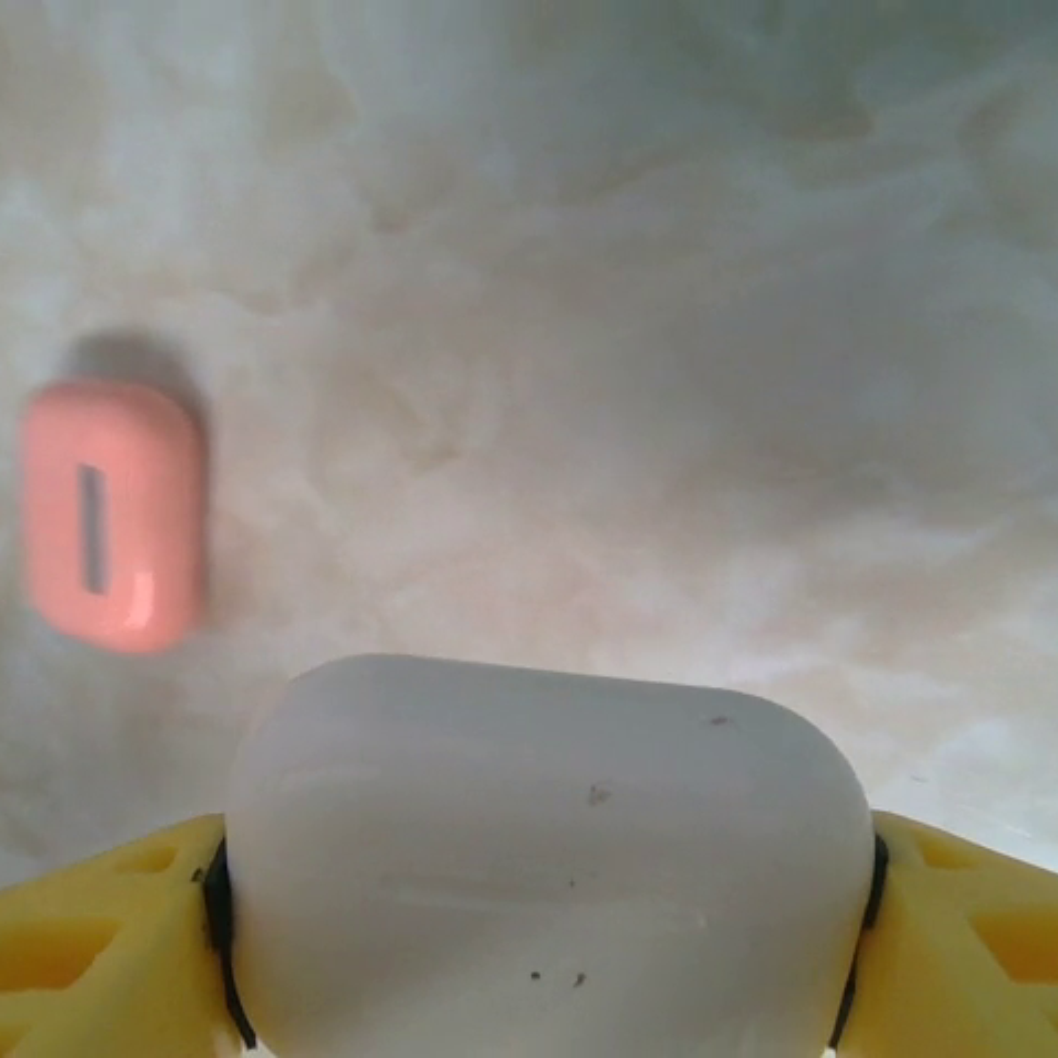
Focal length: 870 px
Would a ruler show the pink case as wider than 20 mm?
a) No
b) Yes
b) Yes
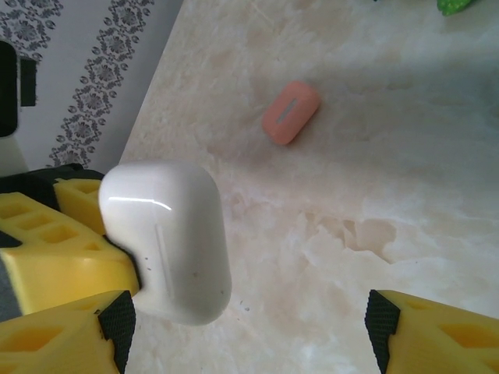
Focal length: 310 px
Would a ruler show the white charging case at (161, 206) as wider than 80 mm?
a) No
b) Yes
a) No
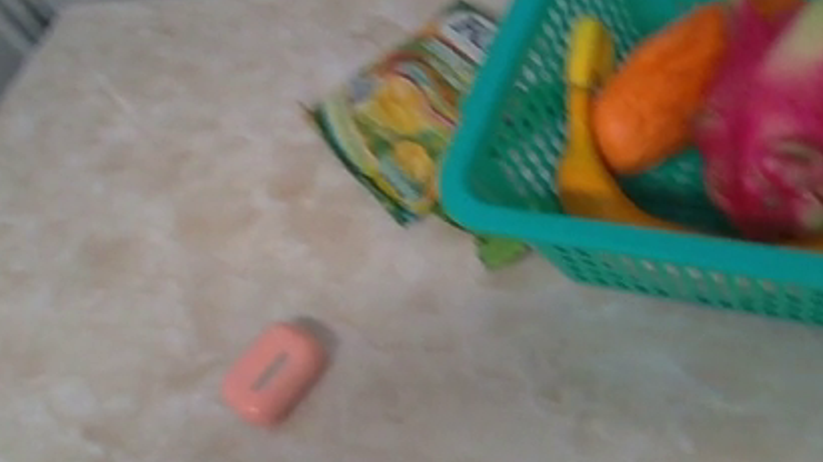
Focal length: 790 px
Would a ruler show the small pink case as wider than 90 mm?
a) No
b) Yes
a) No
